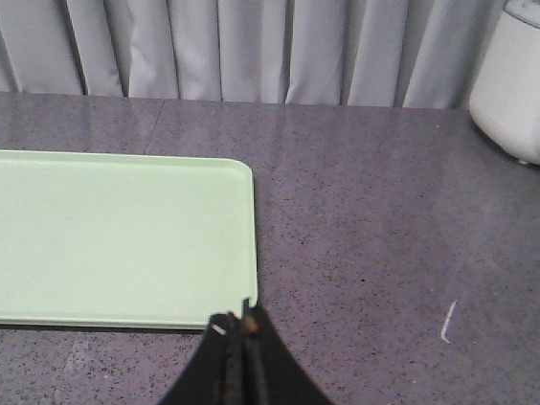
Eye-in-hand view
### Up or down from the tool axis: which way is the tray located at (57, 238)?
Down

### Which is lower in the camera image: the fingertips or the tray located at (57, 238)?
The fingertips

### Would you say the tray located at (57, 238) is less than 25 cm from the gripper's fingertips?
No

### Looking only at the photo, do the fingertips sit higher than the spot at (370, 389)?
Yes

